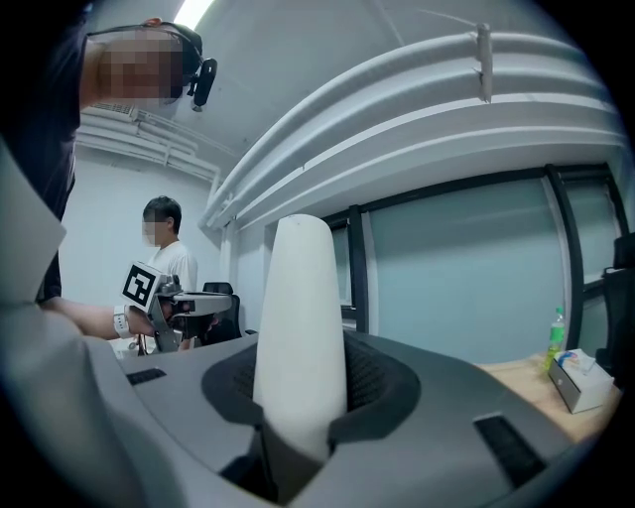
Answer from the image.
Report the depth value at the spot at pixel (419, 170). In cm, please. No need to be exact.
That's 73 cm.

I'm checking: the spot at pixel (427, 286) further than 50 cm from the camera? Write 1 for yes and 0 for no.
1

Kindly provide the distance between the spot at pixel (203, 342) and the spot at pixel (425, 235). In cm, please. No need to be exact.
That's roughly 219 cm.

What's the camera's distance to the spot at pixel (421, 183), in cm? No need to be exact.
I'd say 85 cm.

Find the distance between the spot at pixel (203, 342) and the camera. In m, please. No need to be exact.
About 1.17 m.

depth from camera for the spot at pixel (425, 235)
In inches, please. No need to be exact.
Looks like 37 in.

